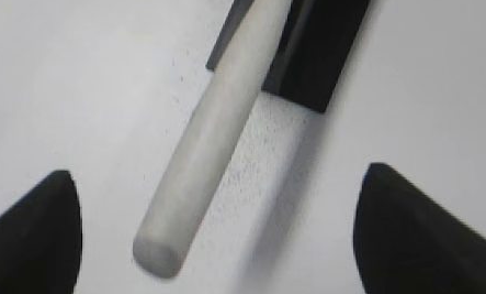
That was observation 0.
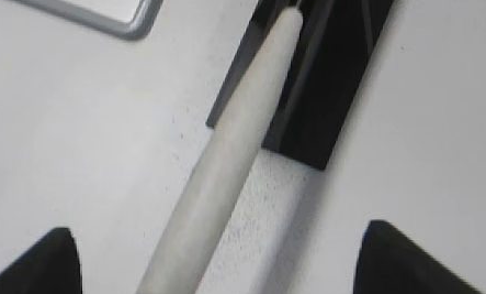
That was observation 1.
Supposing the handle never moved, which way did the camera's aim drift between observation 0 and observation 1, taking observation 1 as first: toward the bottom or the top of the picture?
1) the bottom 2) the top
1
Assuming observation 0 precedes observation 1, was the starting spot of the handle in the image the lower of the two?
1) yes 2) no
2
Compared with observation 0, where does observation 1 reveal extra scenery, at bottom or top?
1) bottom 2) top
2
